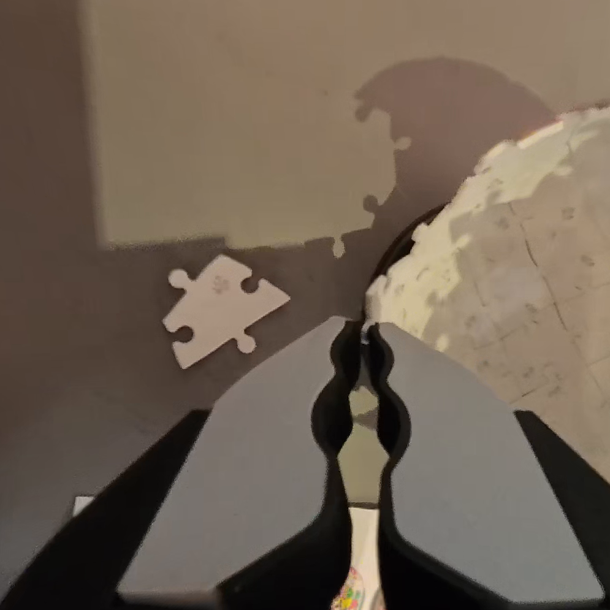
How far into the scene is the surface at (498, 132), counting from the camera?
(a) 18 cm (b) 5 cm (c) 35 cm (d) 9 cm
(a)
Between the surface at (343, 388) and the surface at (48, 2), which is further from where the shot was taken?
(a) the surface at (48, 2) (b) the surface at (343, 388)
(a)
In the actual world, the surface at (433, 77) is how far from the surface at (60, 441)?
(a) 17 cm (b) 8 cm
(a)
